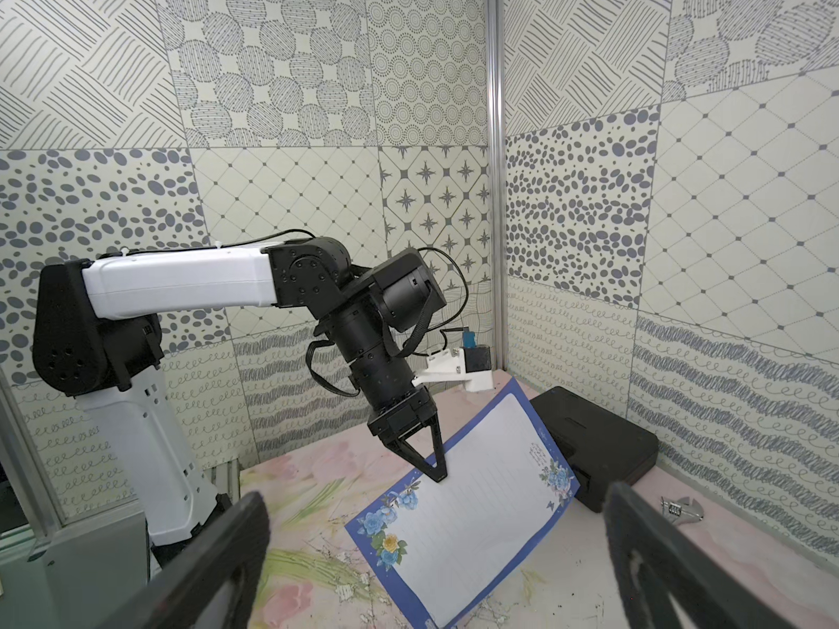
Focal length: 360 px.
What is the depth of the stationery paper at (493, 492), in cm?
37.8
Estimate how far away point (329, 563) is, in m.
0.539
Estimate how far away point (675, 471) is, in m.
0.674
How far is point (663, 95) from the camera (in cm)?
57.3
